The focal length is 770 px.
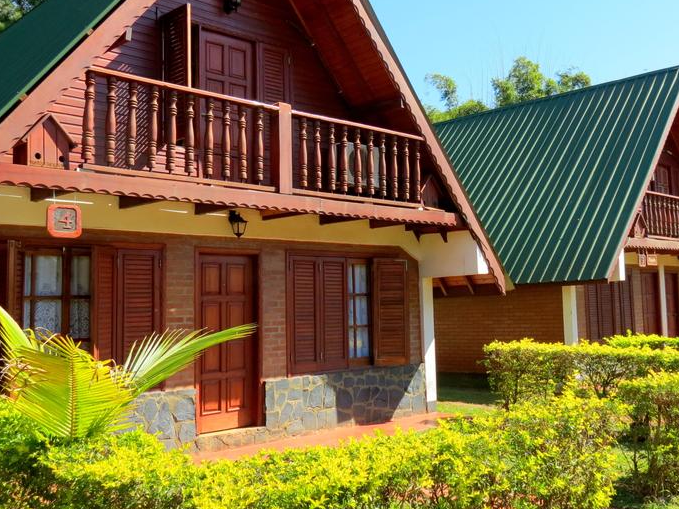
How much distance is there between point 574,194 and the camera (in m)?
15.6

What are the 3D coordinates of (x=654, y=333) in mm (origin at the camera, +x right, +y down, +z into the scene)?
(7652, 1924, 18291)

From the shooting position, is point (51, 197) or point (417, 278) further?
point (417, 278)

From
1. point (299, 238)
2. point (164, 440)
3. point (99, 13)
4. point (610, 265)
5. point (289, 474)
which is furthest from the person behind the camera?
point (610, 265)

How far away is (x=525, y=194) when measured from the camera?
16.5 metres

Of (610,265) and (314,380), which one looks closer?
(314,380)

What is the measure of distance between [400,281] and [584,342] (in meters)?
2.85

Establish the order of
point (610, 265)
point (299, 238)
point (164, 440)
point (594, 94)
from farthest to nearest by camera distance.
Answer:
1. point (594, 94)
2. point (610, 265)
3. point (299, 238)
4. point (164, 440)

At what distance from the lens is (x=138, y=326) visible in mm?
8964

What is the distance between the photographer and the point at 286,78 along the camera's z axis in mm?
10804

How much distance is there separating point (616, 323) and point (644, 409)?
35.0ft

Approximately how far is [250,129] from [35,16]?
410 centimetres

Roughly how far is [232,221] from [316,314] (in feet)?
6.30

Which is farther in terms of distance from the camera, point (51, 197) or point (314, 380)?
point (314, 380)

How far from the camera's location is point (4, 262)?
802 cm

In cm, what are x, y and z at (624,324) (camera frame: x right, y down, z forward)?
(641, 158, 1697)

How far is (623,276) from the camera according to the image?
1393cm

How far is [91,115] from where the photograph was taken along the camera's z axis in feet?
24.2

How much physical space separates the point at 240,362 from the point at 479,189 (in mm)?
9309

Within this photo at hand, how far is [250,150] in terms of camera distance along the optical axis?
955 centimetres

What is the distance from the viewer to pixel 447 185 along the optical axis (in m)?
10.6

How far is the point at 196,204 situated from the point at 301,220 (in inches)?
74.6

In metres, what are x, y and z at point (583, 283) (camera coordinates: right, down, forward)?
(4.42, 0.53, 13.70)
